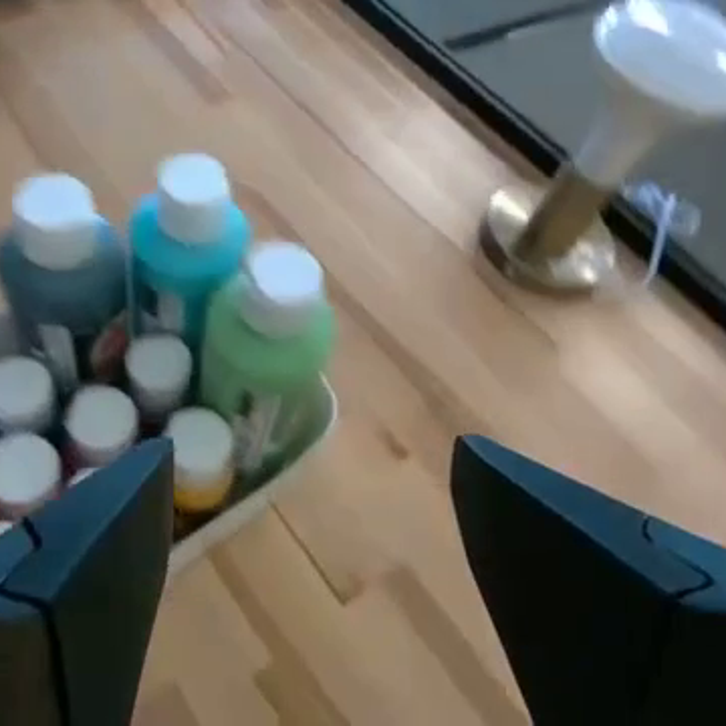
[request] please estimate depth for the large green bottle near column 273, row 329
Report lengths in mm. Digits only.
[reply] 235
[request] How wide does the large green bottle near column 273, row 329 measure? Report lengths in mm. Digits only.
[reply] 44
[request] Tell me the width of the cap near column 192, row 172 in the real world. Report lengths in mm. Digits only.
[reply] 26
[request] Find the depth of the cap near column 192, row 172. Report lengths in mm. Digits only.
[reply] 249
